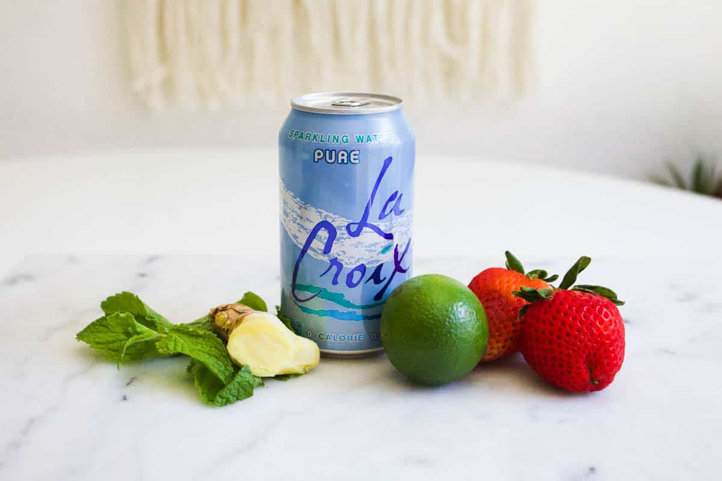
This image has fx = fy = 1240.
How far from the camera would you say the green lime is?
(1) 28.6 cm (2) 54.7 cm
(2) 54.7 cm
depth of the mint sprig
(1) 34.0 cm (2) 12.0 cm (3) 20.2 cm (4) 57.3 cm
(4) 57.3 cm
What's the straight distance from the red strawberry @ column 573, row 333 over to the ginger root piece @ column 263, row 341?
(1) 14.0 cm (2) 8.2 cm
(1) 14.0 cm
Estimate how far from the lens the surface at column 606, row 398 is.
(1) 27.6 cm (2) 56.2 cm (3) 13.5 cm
(2) 56.2 cm
